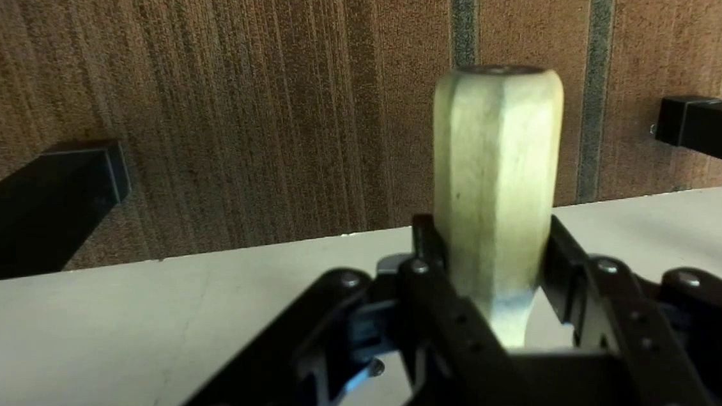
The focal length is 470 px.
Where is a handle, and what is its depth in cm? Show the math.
Location: (498, 172)
Opposite edges: (433, 200), (551, 209)
Span in the image = √((551 - 433)² + (209 - 200)²) = 118 px
True span ≈ 3.5 cm
Depth = focal length · true span / span in the image = 470 · 3.5 / 118 = 13.9 cm
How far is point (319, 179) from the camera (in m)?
0.991
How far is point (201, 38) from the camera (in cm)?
84.6
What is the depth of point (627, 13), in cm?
103.0
